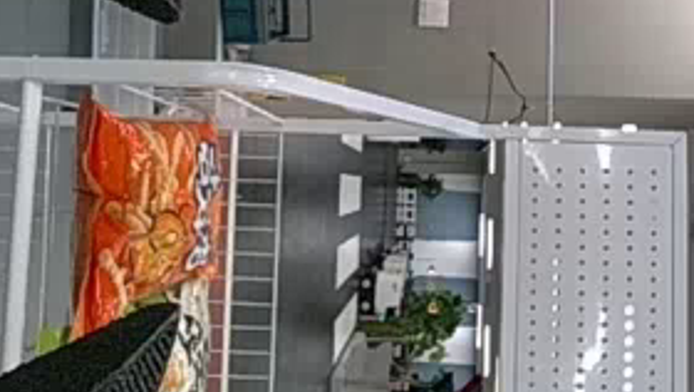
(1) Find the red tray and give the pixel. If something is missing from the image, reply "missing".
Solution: missing
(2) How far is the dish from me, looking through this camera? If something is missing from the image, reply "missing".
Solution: missing
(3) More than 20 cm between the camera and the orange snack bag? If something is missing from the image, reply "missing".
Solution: yes
